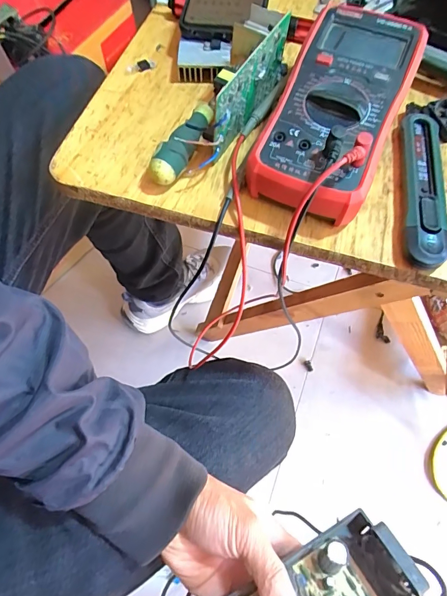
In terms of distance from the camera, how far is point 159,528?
11.46 inches

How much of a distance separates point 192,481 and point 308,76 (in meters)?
0.326

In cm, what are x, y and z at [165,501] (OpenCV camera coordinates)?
(-4.4, 15.6, 29.3)

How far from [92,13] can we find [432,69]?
0.899 m

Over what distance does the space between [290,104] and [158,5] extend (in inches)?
8.89

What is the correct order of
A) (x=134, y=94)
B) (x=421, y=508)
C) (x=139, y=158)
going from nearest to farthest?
1. (x=139, y=158)
2. (x=134, y=94)
3. (x=421, y=508)

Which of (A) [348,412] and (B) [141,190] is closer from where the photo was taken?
(B) [141,190]

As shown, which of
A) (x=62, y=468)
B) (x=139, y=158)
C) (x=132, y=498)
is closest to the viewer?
(x=62, y=468)

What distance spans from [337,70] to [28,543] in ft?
1.427

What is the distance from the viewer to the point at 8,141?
1.175 ft

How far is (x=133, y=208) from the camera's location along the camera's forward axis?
0.305 meters

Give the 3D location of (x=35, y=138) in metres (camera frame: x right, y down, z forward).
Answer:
(-0.178, -0.151, 0.366)

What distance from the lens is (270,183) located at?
0.270 m

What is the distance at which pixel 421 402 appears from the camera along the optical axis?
764 millimetres

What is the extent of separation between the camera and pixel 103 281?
35.04 inches

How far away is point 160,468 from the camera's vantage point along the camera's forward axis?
0.299m

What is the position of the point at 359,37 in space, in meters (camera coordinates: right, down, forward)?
(0.110, -0.210, 0.309)

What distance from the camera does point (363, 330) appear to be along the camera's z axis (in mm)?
834

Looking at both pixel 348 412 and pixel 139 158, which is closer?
pixel 139 158

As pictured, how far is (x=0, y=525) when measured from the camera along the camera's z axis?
0.303 m

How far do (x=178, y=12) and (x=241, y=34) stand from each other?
12.9 centimetres

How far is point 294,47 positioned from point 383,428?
66.7 centimetres

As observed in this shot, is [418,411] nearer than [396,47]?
No
